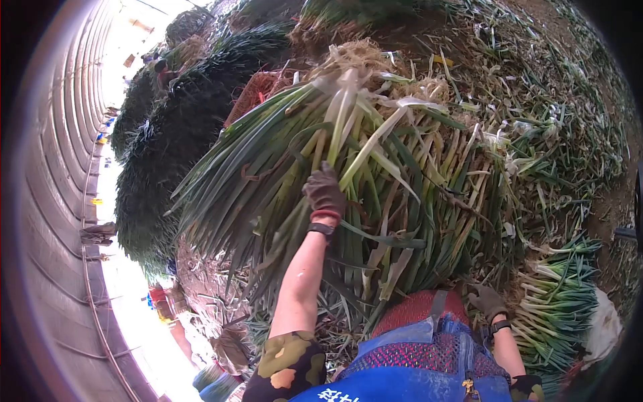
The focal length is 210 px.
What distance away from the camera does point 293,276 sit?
1.171 feet

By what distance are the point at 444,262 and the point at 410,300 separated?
19.2 centimetres

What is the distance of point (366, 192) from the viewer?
0.621 metres

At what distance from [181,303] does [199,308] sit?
1.221 feet

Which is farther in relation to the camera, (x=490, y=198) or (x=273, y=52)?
(x=273, y=52)

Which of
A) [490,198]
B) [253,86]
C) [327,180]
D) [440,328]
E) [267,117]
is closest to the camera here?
[440,328]

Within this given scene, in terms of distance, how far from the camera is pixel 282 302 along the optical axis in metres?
0.310

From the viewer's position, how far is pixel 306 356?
0.193m

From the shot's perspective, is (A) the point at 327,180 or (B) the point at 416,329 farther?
(A) the point at 327,180

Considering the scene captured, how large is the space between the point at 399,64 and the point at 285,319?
1.015 metres

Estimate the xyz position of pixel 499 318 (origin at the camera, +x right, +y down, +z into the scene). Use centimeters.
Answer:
(41.0, 28.2, 33.8)

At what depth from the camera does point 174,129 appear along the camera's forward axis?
1.356m

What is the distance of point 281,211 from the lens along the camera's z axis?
618mm

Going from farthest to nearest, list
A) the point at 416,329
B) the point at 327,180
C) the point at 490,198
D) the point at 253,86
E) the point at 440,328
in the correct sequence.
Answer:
the point at 253,86 → the point at 490,198 → the point at 327,180 → the point at 440,328 → the point at 416,329

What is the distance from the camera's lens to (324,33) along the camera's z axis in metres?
1.272

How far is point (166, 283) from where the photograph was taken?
222.1cm

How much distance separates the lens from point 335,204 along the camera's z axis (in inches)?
19.68

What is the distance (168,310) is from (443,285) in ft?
9.159

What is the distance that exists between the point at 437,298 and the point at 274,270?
47.6cm

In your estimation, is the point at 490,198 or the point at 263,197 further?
the point at 490,198

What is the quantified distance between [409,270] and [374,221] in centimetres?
20.1

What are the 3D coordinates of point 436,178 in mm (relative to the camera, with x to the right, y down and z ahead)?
(357, -101, 670)

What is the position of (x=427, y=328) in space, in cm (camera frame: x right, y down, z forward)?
(14.3, 19.1, 26.2)
